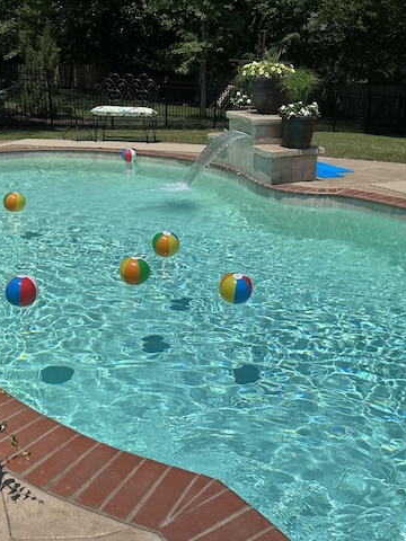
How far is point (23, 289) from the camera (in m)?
5.340
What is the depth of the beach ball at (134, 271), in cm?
594.5
